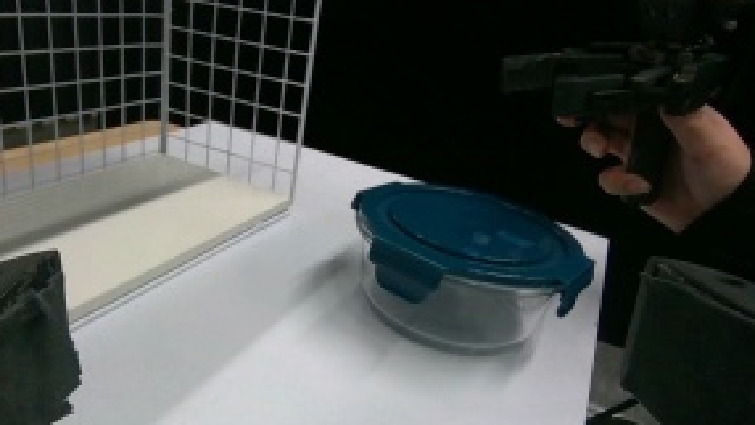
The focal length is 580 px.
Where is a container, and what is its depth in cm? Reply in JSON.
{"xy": [473, 262], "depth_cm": 33.5}
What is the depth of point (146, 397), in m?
0.288
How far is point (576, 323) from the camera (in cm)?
41.9
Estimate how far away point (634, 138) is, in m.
0.403
